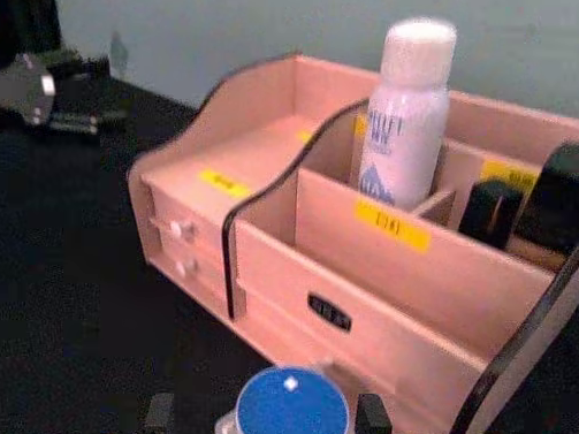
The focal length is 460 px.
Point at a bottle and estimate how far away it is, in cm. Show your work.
Position in the image: (410, 103)
Opposite edges: (368, 105), (445, 119)
Span in the image = √((445 - 368)² + (119 - 105)²) = 78 px
Real span ≈ 4.2 cm
Distance = focal length × real span / span in the image = 460 × 4.2 / 78 = 24.8 cm
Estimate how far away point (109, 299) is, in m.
0.364
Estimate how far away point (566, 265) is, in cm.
19.8
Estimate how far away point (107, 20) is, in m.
0.773
